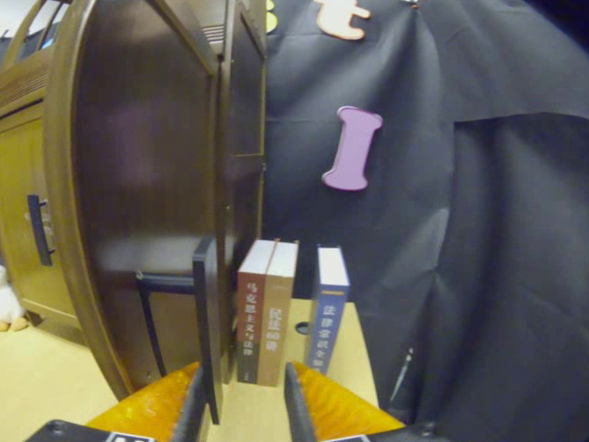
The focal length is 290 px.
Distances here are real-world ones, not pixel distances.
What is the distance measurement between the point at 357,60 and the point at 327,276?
824 millimetres

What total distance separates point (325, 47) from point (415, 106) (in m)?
0.37

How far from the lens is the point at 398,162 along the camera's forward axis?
0.90 meters

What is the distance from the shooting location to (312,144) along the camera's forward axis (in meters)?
0.88

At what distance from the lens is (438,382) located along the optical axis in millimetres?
797

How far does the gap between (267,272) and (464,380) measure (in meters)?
0.84

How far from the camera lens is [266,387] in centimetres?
49.0

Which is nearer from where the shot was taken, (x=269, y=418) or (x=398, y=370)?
(x=269, y=418)

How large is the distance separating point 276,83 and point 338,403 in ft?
3.10

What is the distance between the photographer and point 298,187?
92.5 centimetres

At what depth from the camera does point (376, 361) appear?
1.09 metres

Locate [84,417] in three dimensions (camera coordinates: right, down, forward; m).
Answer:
(-0.306, 0.330, 0.230)

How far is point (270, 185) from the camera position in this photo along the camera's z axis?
0.92 metres

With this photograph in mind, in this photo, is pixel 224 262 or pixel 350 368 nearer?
pixel 224 262

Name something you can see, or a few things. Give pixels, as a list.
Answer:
- door handle (207, 326)

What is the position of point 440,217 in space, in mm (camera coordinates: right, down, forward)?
(524, -28, 915)

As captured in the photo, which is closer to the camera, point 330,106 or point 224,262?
point 224,262

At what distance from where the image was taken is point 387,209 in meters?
0.94
